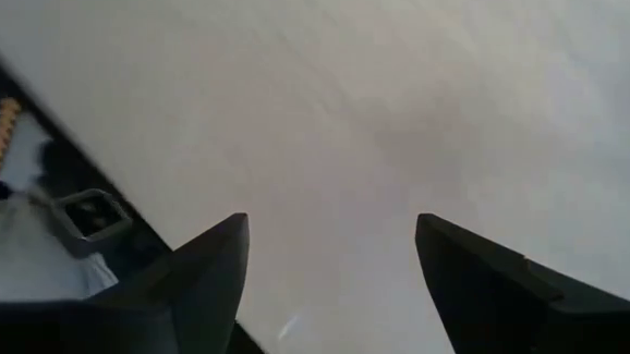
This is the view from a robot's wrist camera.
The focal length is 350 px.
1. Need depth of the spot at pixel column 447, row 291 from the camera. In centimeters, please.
9.9 cm.
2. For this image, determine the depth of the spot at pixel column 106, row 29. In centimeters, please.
28.9 cm.
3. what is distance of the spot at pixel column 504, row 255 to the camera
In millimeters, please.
77 mm.
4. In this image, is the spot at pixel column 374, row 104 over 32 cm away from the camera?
No.
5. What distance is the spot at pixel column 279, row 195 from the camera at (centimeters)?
25.8 cm.
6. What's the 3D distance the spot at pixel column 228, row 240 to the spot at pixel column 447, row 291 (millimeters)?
61 mm.
